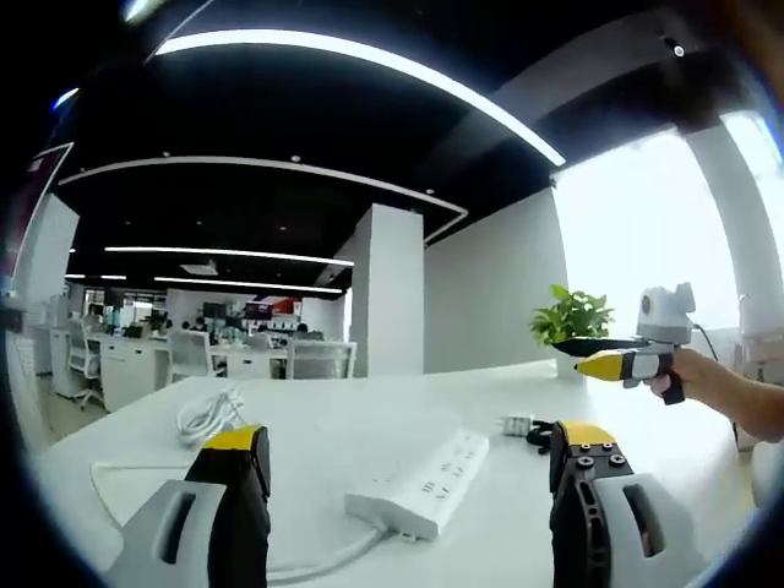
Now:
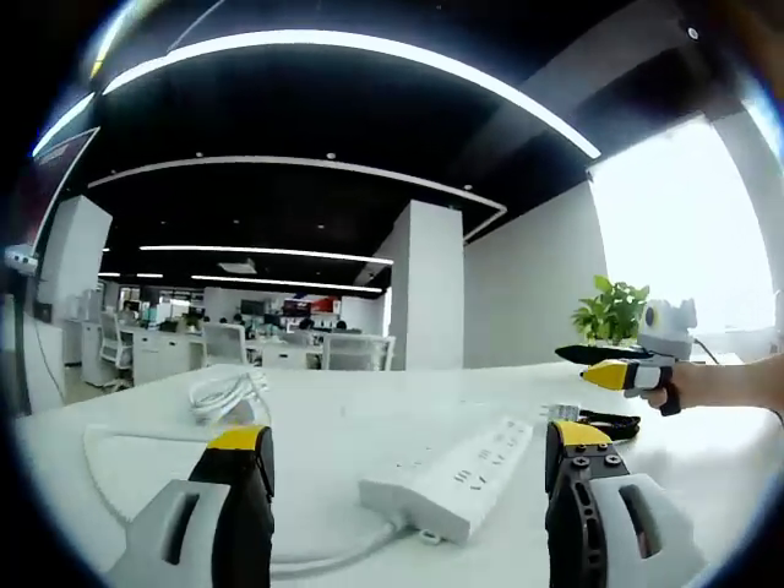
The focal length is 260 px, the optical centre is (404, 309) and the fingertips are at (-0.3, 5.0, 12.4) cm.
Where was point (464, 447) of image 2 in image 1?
[429, 460]
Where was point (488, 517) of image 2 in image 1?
[451, 520]
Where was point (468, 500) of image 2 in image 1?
[435, 507]
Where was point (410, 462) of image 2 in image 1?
[385, 477]
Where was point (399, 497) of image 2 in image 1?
[380, 507]
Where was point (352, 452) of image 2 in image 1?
[331, 467]
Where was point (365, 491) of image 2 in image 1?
[350, 503]
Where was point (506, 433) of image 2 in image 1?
[464, 446]
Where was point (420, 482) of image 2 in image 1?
[394, 494]
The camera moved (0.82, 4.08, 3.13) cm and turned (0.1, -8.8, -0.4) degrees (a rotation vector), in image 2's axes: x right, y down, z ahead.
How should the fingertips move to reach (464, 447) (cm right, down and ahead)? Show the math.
Same point in image 1: (429, 460)
Lens distortion: too large to triangulate
Estimated depth ≈ 21.3 cm
Right of the camera ≈ 5.7 cm
Down from the camera ≈ 12.8 cm
From the fingertips = (right, down, depth) − fingertips = (5.7, 12.8, 21.3) − (-0.3, 5.0, 12.4) = (6.0, 7.8, 8.9) cm
If I closed now, would that point be between the fingertips? no
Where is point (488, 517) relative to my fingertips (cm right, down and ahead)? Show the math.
Same point in image 1: (451, 520)
Lens distortion: too large to triangulate
Estimated depth ≈ 13.5 cm
Right of the camera ≈ 6.0 cm
Down from the camera ≈ 14.9 cm
From the fingertips = (right, down, depth) − fingertips = (6.0, 14.9, 13.5) − (-0.3, 5.0, 12.4) = (6.3, 9.9, 1.1) cm
If I closed now, would that point be between the fingertips? no
